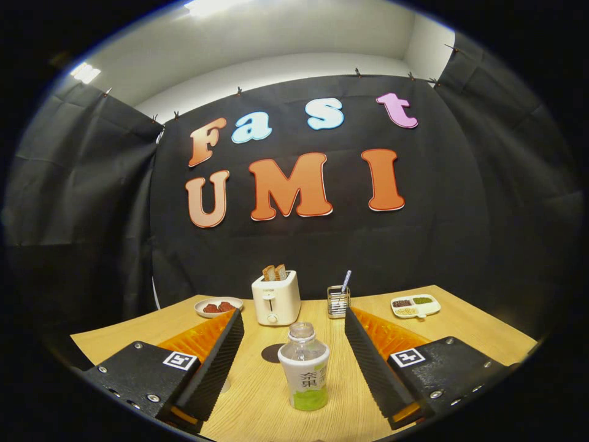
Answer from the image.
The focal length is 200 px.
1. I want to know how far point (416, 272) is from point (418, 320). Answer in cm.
33.1 centimetres
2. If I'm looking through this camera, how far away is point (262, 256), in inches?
33.0 inches
